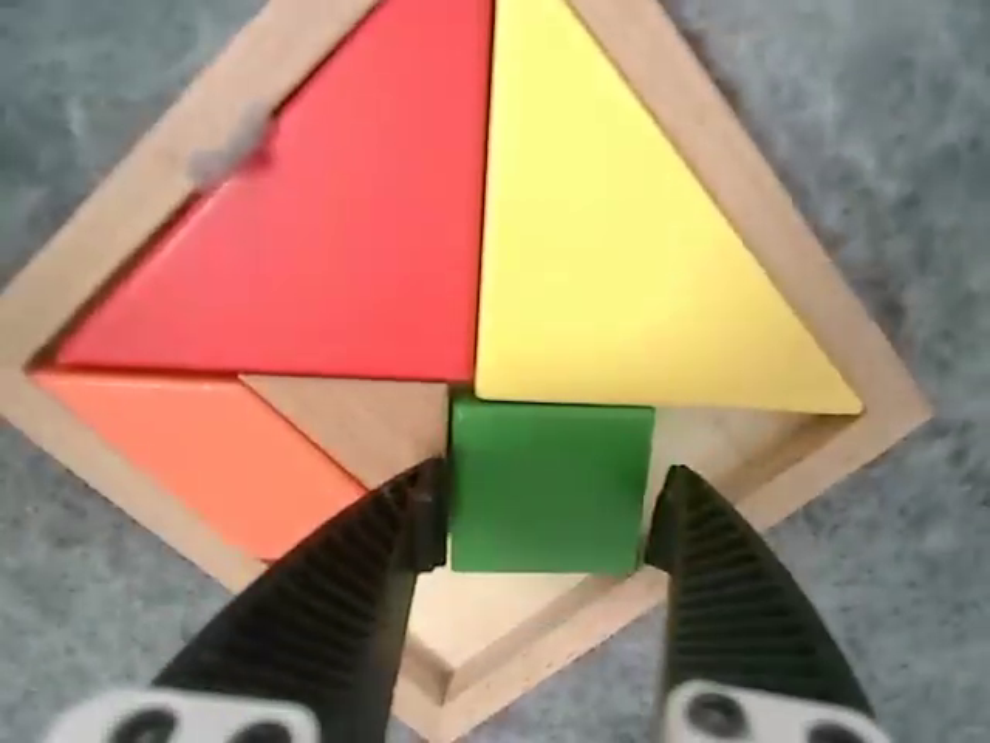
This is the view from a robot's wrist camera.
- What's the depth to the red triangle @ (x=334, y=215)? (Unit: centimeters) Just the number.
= 10.9
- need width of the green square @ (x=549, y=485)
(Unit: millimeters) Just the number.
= 35
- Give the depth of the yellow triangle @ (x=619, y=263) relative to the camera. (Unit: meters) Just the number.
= 0.113
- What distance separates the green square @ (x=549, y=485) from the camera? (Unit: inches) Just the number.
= 4.9
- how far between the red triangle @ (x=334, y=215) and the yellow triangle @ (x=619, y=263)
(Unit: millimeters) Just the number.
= 46
